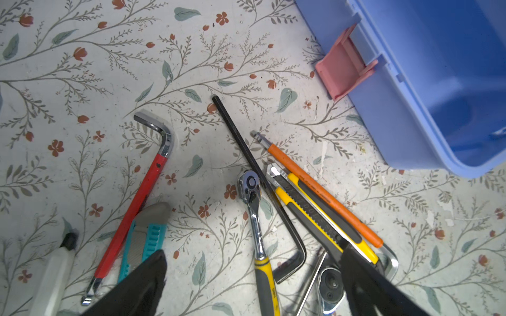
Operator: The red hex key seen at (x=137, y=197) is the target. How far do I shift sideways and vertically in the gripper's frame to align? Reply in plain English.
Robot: The alignment correction needed for the red hex key seen at (x=137, y=197) in the gripper's frame is 0.120 m left and 0.030 m down.
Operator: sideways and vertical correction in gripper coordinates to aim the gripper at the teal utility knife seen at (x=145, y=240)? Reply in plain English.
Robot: It's 0.106 m left and 0.060 m down in the gripper's frame.
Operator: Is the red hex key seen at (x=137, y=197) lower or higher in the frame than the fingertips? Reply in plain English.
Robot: In the frame, the red hex key seen at (x=137, y=197) appears higher than the fingertips.
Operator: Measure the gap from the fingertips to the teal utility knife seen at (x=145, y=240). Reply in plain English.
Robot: Approximately 0.138 m.
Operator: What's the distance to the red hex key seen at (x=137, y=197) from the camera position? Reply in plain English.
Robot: Close to 0.186 m.
